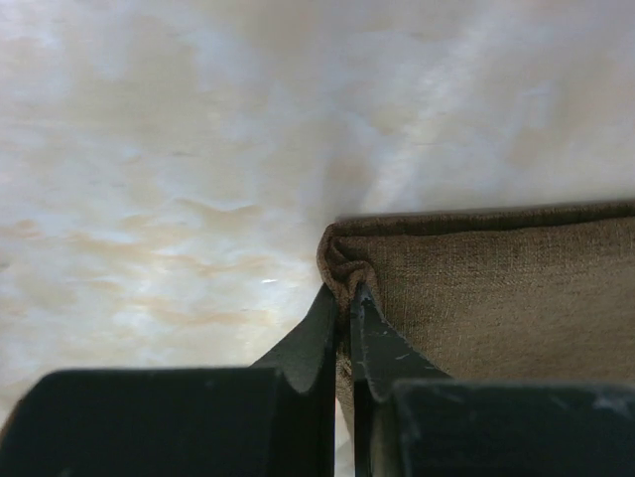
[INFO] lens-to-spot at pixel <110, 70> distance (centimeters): 12.2
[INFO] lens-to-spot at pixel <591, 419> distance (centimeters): 3.0
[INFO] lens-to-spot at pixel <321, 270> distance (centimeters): 15.7
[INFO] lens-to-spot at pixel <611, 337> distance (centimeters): 18.9
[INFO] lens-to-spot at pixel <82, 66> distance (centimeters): 12.1
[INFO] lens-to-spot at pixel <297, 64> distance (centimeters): 12.0
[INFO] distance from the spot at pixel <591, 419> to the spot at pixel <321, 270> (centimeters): 12.8
